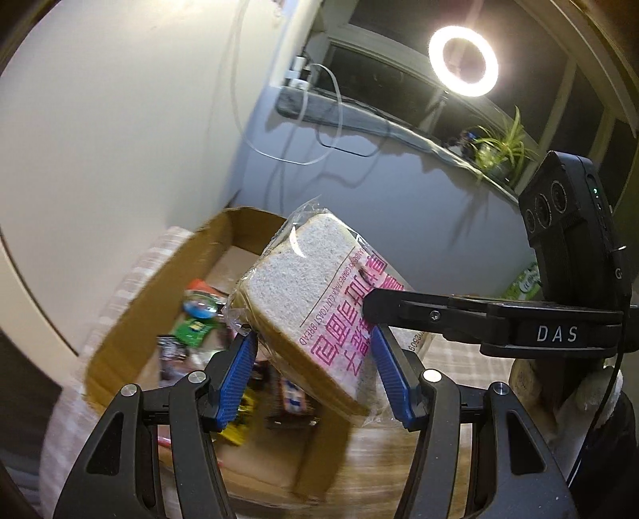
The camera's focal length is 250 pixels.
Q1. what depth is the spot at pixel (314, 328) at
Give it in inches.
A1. about 4.1 in

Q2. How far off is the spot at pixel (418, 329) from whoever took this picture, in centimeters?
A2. about 10.2 cm

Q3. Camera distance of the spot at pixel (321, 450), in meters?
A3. about 0.138 m

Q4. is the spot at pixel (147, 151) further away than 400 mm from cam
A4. no

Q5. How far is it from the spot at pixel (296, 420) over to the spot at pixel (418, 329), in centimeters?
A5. about 12.5 cm

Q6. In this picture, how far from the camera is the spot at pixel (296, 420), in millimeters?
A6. about 162 mm

